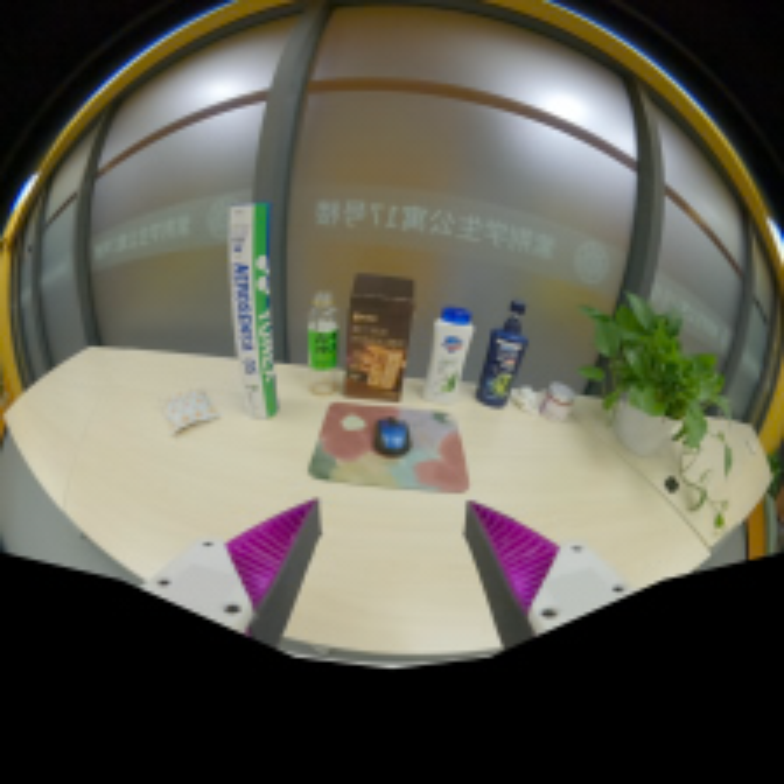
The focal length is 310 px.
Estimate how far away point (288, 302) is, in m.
0.76
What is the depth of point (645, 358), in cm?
46.3
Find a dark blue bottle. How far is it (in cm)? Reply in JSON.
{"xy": [509, 348], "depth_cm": 58.5}
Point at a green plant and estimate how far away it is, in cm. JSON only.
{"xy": [645, 362], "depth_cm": 46.3}
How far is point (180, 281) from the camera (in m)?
0.71
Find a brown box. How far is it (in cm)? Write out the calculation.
Position in the image: (383, 309)
Endpoints: (349, 334), (408, 340)
Apparent size = √((408 − 349)² + (340 − 334)²) = 59 px
Actual size ≈ 11.1 cm
Distance from the camera = focal length × actual size ÷ apparent size = 310 × 11.1 ÷ 59 = 58.3 cm
